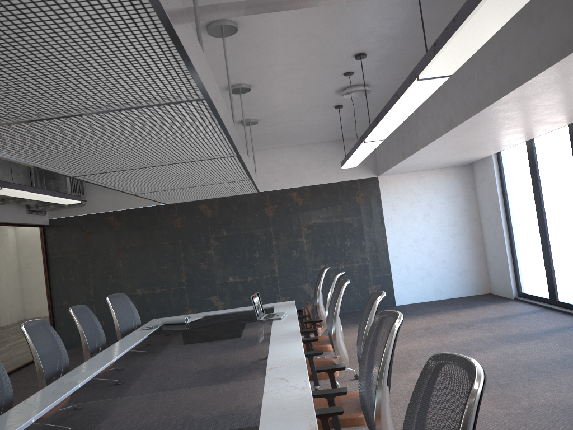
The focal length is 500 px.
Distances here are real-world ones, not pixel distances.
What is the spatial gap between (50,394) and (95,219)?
6739mm

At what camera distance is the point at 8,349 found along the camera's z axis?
799 centimetres

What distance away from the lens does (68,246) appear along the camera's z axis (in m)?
9.65

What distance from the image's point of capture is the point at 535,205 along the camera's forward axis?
7702mm

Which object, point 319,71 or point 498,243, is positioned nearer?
point 319,71

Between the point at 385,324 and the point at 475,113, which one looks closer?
the point at 385,324

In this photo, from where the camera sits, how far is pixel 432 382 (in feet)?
5.16

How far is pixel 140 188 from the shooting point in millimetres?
5261

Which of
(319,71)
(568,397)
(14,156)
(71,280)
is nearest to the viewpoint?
(14,156)

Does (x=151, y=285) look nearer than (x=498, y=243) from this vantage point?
No

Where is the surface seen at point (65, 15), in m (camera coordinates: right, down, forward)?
(-0.63, -0.57, 1.42)

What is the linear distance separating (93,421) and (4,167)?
5.06 metres

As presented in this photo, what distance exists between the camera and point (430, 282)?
967 cm

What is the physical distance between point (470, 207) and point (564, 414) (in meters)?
6.39

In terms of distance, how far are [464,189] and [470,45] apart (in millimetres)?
7673

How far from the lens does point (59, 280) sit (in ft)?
31.6

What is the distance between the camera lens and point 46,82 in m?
1.91

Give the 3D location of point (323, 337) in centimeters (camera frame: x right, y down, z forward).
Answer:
(40, 134, 541)

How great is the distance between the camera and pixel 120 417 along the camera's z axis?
2708 millimetres

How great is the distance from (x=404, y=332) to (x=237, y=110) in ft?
13.0

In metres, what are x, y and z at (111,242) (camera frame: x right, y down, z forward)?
(-3.40, 0.53, 9.66)

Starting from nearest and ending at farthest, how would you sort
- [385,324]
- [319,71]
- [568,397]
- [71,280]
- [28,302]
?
[385,324] < [568,397] < [319,71] < [28,302] < [71,280]

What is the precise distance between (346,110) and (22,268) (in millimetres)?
6216
